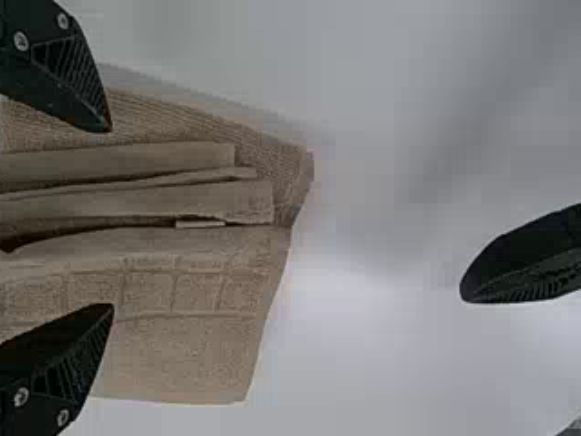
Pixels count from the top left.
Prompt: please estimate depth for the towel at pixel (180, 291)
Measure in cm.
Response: Roughly 26.7 cm.

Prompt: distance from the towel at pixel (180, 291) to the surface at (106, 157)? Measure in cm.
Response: Roughly 10.2 cm.

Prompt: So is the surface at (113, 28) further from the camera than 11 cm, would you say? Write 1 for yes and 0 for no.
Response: 1

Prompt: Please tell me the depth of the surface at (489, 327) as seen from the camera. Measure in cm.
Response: Roughly 40.8 cm.

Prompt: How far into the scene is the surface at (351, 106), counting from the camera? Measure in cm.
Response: Roughly 25.2 cm.

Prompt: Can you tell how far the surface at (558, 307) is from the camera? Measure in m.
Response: Roughly 0.420 m.

